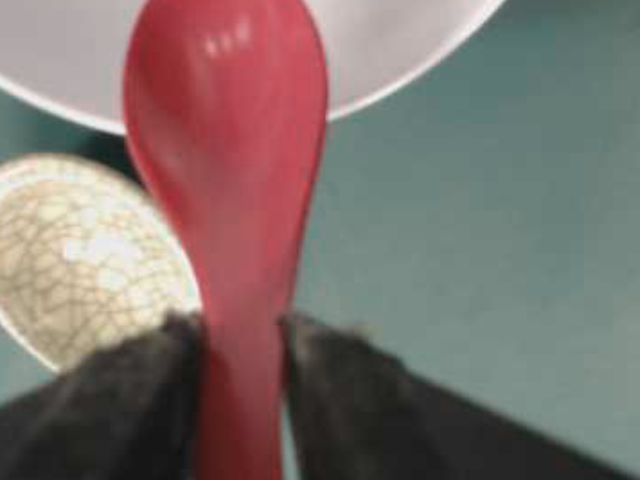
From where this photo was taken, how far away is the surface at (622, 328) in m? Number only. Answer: 0.356
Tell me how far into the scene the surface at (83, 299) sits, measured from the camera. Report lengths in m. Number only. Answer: 0.356
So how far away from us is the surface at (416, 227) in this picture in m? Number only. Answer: 0.346
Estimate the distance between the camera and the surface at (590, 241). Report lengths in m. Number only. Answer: 0.341
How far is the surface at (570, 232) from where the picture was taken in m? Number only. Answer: 0.340
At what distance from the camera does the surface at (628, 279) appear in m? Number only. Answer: 0.346
